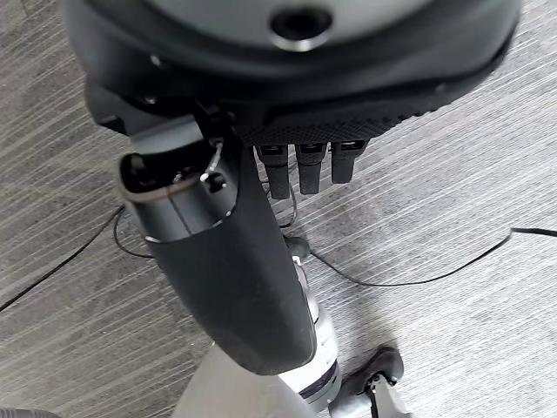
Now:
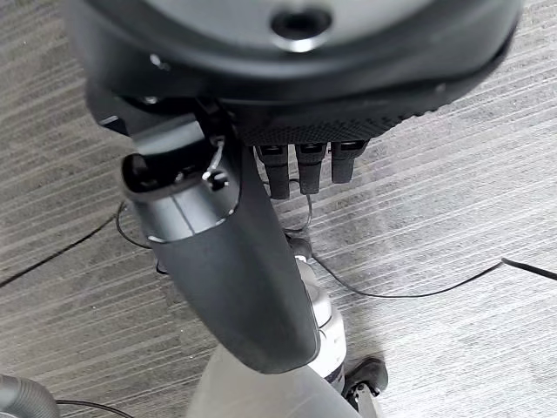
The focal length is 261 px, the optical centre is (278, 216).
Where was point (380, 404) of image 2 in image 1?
[400, 393]
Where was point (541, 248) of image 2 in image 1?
[542, 213]
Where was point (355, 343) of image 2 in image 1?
[366, 334]
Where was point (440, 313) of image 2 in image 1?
[448, 292]
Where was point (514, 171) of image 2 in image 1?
[503, 138]
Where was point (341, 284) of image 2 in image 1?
[344, 277]
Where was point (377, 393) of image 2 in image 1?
[394, 382]
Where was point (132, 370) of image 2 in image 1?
[149, 390]
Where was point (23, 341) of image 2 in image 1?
[40, 375]
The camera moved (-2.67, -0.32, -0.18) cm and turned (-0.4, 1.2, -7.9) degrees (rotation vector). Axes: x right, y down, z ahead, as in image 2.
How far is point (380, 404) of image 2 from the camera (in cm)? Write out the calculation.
In image 1: (400, 393)
Lens distortion: small
Corrected for the turn = (400, 393) rotated by (0.4, -1.2, 7.9) degrees = (368, 403)
Parallax in x = 368 - 380 = -12 px
Pixels from centre = 368 - 278 = 90 px
Depth = (focal length × move right - pixels from centre × move ahead) / parallax = (261 × (-2.67) - 90 × (-0.18)) / (-12) = (-696.87 - (-16.2)) / (-12) = -680.67 / (-12) = 56.7 cm
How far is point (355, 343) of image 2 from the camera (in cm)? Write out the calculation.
In image 1: (366, 334)
Lens distortion: small
Corrected for the turn = (366, 334) rotated by (0.4, -1.2, 7.9) degrees = (343, 342)
Parallax in x = 343 - 355 = -12 px
Pixels from centre = 343 - 278 = 65 px
Depth = (focal length × move right - pixels from centre × move ahead) / parallax = (261 × (-2.67) - 65 × (-0.18)) / (-12) = (-696.87 - (-11.7)) / (-12) = -685.17 / (-12) = 57.1 cm
